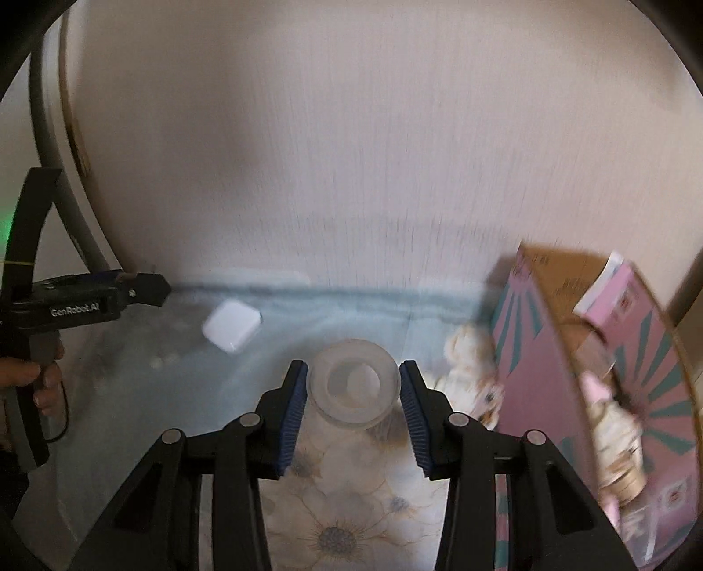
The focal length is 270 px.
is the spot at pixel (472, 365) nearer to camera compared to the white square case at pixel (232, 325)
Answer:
yes
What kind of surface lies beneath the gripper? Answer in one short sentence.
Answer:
It is a light blue fabric cover with a pale floral print.
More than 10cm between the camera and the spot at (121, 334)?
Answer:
yes
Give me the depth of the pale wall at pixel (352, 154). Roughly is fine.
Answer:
~17cm
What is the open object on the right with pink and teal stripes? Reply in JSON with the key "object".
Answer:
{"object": "box"}
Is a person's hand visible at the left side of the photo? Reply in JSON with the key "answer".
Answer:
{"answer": "yes"}
